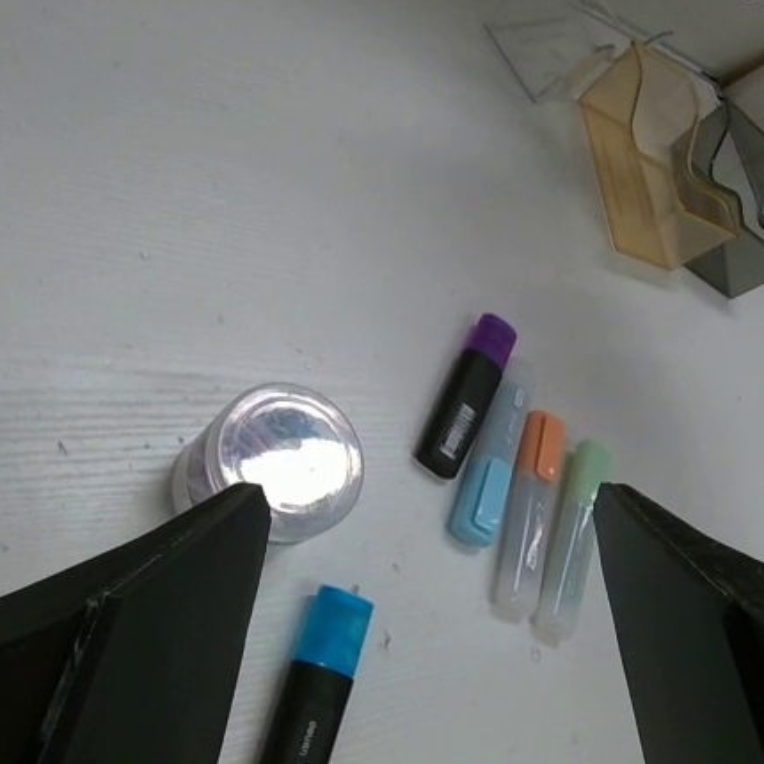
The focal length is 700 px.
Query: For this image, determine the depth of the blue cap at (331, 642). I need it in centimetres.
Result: 27.6
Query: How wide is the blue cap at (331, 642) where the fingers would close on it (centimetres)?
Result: 2.4
